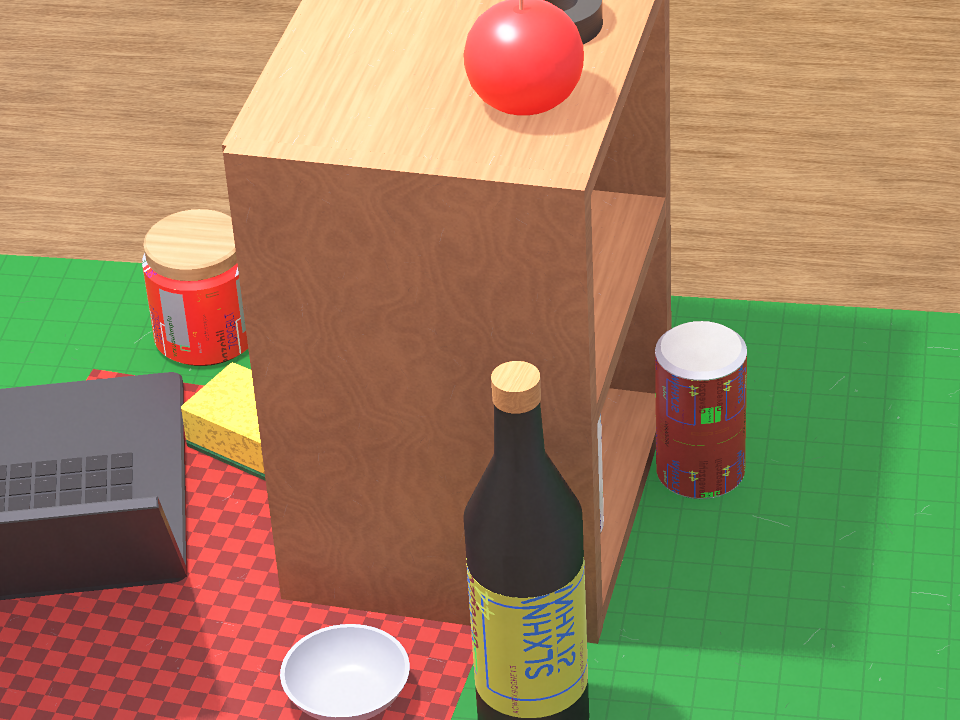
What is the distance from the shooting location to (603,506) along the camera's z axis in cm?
200.4

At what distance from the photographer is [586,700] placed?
1842mm

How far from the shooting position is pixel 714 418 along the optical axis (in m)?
1.98

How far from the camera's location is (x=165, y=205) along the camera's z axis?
397.0 cm

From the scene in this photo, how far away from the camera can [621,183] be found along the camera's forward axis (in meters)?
1.98

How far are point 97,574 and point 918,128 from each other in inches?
91.66

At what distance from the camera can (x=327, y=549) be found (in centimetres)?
192.6

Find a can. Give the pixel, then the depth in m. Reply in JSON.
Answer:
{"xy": [700, 409], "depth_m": 1.971}

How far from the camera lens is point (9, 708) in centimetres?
189.8

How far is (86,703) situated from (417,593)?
0.24 metres

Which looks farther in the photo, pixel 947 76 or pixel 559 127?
pixel 947 76

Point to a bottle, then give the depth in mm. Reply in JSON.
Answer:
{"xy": [525, 568], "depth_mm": 1728}

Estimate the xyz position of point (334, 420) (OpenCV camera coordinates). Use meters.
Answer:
(-0.098, 0.041, 1.846)

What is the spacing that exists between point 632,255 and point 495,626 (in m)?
0.31

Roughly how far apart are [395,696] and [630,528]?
248mm

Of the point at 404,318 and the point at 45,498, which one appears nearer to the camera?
the point at 404,318

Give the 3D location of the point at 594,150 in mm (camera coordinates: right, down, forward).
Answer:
(71, -130, 1707)

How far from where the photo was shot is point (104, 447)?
6.858ft

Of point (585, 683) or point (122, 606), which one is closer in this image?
point (585, 683)
